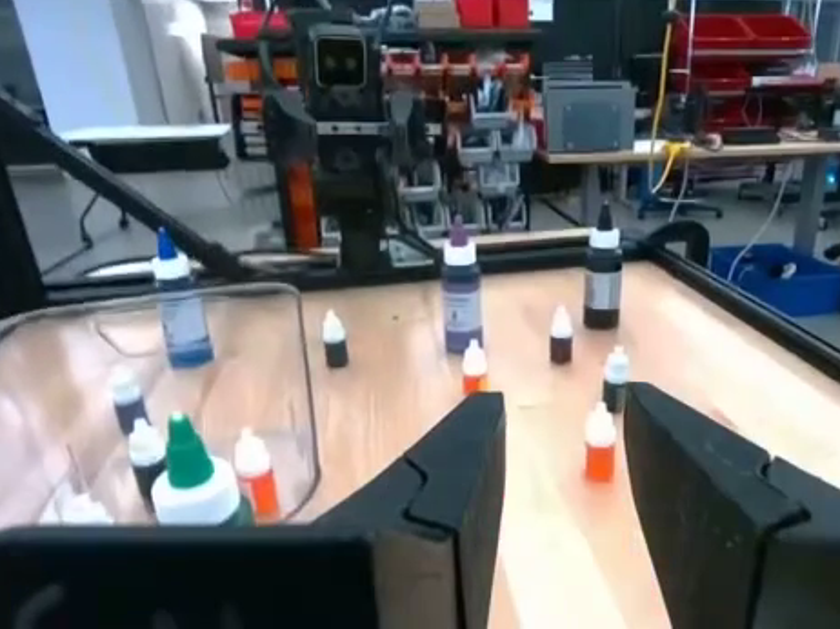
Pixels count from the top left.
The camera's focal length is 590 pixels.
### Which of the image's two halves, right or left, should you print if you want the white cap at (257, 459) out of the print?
right

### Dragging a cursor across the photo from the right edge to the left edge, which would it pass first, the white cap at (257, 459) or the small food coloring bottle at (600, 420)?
the small food coloring bottle

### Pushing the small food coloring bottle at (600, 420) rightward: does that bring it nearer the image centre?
no

